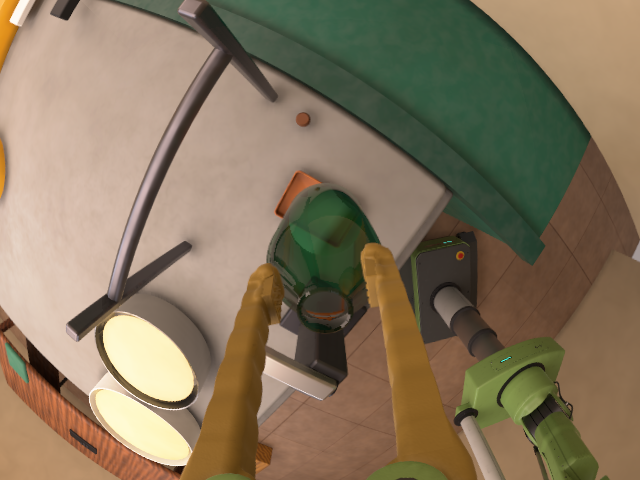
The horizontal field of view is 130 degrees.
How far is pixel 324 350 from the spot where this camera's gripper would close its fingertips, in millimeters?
414

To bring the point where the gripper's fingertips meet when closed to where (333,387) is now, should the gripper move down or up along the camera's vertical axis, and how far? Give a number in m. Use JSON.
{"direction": "down", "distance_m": 0.256}

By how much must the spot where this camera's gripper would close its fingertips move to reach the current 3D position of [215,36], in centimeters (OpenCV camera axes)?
(-11.5, -24.2, 6.4)

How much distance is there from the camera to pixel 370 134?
0.64 m

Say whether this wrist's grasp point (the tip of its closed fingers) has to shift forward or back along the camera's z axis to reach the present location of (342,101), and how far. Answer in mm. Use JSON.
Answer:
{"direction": "forward", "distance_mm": 433}

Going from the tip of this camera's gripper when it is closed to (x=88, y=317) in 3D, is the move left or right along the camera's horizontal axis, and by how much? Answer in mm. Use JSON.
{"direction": "left", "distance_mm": 361}

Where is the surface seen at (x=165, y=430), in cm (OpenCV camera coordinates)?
(-61.1, 75.3, 81.8)

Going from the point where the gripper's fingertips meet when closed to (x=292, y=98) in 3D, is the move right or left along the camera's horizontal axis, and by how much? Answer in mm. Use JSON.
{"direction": "left", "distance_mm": 67}

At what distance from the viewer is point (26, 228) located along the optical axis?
0.71m

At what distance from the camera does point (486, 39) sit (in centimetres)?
56.9

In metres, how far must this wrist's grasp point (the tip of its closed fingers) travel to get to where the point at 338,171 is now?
0.53

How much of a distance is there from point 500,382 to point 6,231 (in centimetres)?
207.3

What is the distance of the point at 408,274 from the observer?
4.875ft

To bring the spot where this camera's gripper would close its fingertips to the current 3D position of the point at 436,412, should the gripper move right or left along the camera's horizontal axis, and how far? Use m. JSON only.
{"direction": "right", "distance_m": 0.026}

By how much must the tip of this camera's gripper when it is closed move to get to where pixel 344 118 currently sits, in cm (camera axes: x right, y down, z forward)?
(5.7, -31.0, 45.4)

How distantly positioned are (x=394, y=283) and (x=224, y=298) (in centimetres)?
72.2

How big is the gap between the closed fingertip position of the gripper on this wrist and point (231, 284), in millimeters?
634

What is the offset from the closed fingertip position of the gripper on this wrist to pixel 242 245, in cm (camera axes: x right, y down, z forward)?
(-20.3, -0.7, 54.4)

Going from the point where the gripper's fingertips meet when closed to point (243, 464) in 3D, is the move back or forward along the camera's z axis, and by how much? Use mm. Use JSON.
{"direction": "back", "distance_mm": 120}

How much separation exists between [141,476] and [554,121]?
318.0 cm
